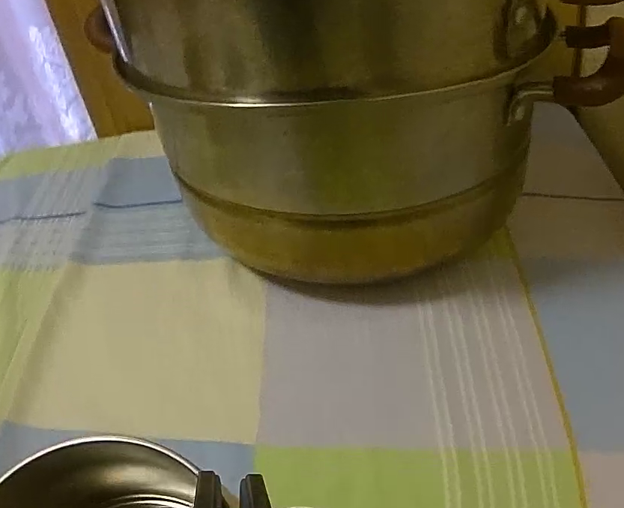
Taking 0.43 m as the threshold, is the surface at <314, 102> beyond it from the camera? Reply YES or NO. NO.
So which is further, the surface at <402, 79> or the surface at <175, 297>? The surface at <175, 297>.
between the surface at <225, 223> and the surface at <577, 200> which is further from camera The surface at <577, 200>.
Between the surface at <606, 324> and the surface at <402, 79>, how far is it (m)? 0.205 m.
